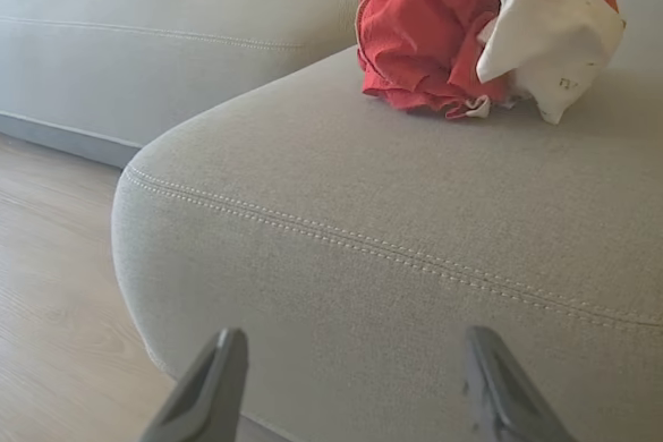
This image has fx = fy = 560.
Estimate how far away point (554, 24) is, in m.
0.39
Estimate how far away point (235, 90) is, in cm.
92.1
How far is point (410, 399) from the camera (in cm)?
39.6
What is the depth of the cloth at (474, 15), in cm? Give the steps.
True size ≈ 20.3 cm
Edges: (357, 15), (619, 15)
Size in pixels = 619 - 357 = 262 px
Distance from the camera = focal length · true size / size in pixels = 560 · 20.3 / 262 = 43.4 cm
